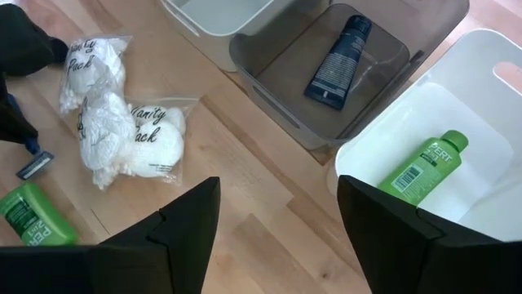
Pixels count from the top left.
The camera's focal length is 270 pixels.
Input: Measured horizontally, which is nearer the left border of the photo: the black tube or the green bottle near (428, 167)?
Output: the black tube
Input: If the black tube and the green bottle near (428, 167) swapped places, which way would the black tube have to move across the image, right or left?
Output: right
Input: Were the photo printed and hung upside down on a wall, which of the green bottle near (428, 167) or the black tube would be seen nearer the floor?
Output: the black tube
